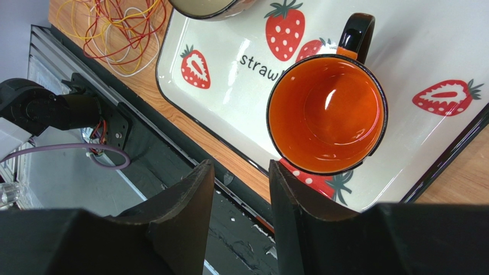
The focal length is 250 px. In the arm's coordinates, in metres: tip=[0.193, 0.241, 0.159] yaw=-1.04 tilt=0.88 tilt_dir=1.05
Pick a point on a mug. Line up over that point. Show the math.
Mug: pixel (326, 109)
Where the gripper would land: (284, 145)
Gap right in the image ≈ 0.018 m
Gap up in the image ≈ 0.028 m
Image right, in the arm's axes = (cos(yaw), sin(yaw)) = (cos(-1.04), sin(-1.04)) = (0.506, -0.862)
Image up, in the arm's axes = (-sin(yaw), cos(yaw)) = (0.862, 0.506)
Move = gap right × image right + gap up × image up = 0.018 × (0.506, -0.862) + 0.028 × (0.862, 0.506) = (0.033, -0.001) m
New position = tip + move = (0.193, 0.241) + (0.033, -0.001) = (0.226, 0.240) m
Distance to move = √(0.033² + (-0.001)²) = 0.033 m
Lined up before the move (within 0.02 m)? 0.033 ≥ 0.02, so no
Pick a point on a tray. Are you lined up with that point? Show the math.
Tray: pixel (427, 58)
Where the gripper would land: (284, 145)
Gap right in the image ≈ 0.099 m
Gap up in the image ≈ 0.073 m
Image right, in the arm's axes = (cos(yaw), sin(yaw)) = (cos(-1.04), sin(-1.04)) = (0.506, -0.862)
Image up, in the arm's axes = (-sin(yaw), cos(yaw)) = (0.862, 0.506)
Move = gap right × image right + gap up × image up = 0.099 × (0.506, -0.862) + 0.073 × (0.862, 0.506) = (0.113, -0.048) m
New position = tip + move = (0.193, 0.241) + (0.113, -0.048) = (0.306, 0.193) m
Distance to move = √(0.113² + (-0.048)²) = 0.123 m
Lined up (within 0.02 m)? 0.123 ≥ 0.02, so no
